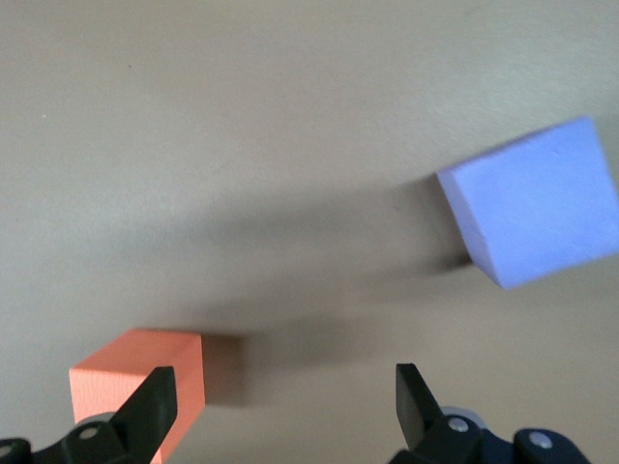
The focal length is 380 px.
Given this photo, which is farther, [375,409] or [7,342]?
[7,342]

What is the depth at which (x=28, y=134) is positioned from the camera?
0.899ft

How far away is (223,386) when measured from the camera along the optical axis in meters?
0.28

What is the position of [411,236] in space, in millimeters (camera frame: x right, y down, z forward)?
(62, 2, 235)

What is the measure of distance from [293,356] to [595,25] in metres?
0.27

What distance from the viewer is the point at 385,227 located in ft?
0.78

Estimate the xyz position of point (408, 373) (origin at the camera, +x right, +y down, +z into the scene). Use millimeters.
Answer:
(36, 52, 137)

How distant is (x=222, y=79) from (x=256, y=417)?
241 mm

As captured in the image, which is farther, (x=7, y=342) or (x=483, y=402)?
(x=7, y=342)

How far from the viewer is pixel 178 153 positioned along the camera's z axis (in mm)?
254

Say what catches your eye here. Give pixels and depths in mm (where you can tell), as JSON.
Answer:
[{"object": "purple block", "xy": [527, 203], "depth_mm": 163}, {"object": "orange block", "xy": [138, 379]}]

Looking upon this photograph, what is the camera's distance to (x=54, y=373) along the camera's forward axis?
31.0 centimetres

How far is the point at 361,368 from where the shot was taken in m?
0.26

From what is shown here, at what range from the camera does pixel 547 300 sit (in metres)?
0.23

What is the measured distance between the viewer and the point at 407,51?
0.710 feet

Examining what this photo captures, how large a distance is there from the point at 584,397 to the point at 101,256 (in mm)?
344

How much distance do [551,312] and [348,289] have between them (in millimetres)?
125

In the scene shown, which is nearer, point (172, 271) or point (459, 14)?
point (459, 14)
